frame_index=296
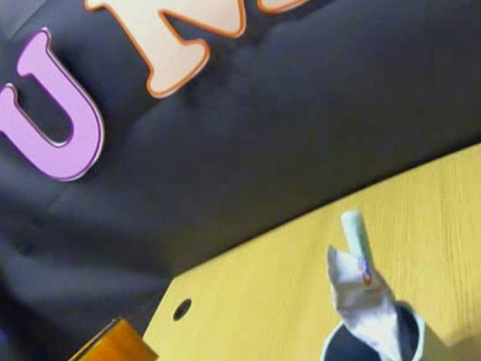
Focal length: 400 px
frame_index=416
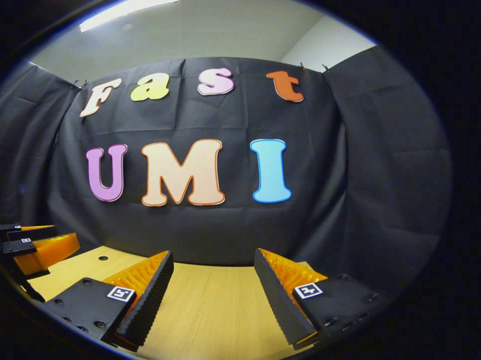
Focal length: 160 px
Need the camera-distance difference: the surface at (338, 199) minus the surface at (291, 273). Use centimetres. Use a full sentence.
Along the optical axis, the surface at (338, 199) lies beyond the surface at (291, 273) by 59.2 cm.
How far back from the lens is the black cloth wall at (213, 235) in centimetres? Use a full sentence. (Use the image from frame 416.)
The depth of the black cloth wall at (213, 235) is 66.3 cm.
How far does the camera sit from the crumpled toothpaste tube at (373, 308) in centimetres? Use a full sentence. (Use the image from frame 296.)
Along the camera's viewing axis, the crumpled toothpaste tube at (373, 308) is 20.0 cm out.
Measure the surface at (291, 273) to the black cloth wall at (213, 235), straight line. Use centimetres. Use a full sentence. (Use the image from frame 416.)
The distance separating the surface at (291, 273) and the black cloth wall at (213, 235) is roughly 62.0 cm.
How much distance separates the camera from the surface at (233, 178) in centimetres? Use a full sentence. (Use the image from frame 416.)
The estimated depth of the surface at (233, 178) from the camera is 67.3 cm.
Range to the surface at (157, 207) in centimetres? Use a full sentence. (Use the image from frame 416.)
The surface at (157, 207) has a depth from the camera of 63.8 cm.
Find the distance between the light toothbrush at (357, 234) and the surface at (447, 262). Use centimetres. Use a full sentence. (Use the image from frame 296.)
The light toothbrush at (357, 234) and the surface at (447, 262) are 19.3 cm apart.
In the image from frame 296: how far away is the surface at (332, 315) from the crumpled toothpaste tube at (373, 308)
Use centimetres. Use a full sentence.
A string stretched from the crumpled toothpaste tube at (373, 308) to the surface at (332, 315) would measure 21.7 cm.
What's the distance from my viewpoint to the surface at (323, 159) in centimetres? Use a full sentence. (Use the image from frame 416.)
Along the camera's viewing axis, the surface at (323, 159) is 70.5 cm out.
